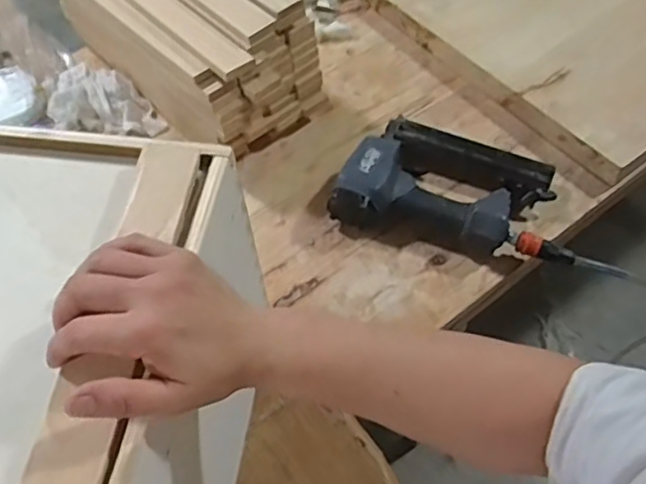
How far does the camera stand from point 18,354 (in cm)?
38.7

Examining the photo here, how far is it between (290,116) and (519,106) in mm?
300

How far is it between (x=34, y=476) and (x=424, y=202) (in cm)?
50.5

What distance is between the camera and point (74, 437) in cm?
33.7

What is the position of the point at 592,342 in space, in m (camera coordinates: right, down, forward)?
(0.658, 0.244, 1.515)

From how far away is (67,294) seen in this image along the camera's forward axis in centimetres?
34.7

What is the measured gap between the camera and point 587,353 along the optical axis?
5.010 feet

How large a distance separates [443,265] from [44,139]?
0.435 m

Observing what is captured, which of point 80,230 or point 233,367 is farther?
point 80,230

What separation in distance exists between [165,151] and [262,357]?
0.173 metres

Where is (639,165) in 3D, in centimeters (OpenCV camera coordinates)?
(39.6, -9.6, 77.6)

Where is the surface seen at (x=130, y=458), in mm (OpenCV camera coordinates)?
(-104, 117, 334)

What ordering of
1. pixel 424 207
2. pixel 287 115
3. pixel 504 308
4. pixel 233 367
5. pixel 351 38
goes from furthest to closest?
pixel 504 308, pixel 351 38, pixel 287 115, pixel 424 207, pixel 233 367

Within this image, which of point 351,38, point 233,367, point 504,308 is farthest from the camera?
point 504,308

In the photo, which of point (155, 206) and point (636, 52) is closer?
point (155, 206)

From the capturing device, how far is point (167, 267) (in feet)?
1.182

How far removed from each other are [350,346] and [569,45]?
0.657 meters

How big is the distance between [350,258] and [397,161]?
5.00 inches

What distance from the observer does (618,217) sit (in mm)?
1541

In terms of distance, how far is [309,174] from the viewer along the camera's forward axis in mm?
789

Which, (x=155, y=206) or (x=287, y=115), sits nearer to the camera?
(x=155, y=206)

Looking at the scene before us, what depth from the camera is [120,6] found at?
0.750m

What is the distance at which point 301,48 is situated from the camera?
753mm
